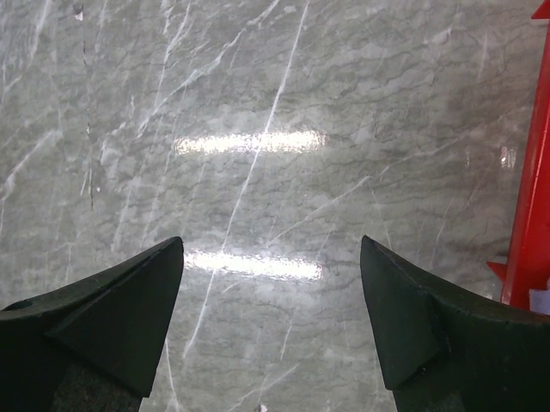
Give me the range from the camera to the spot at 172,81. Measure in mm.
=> 280 mm
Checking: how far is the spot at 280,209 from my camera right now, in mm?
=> 259 mm
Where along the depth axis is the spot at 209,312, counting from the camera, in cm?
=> 28.7 cm
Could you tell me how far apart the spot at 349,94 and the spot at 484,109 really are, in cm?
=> 8.5 cm
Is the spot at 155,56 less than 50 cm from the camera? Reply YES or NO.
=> YES
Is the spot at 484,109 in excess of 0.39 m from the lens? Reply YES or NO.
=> NO
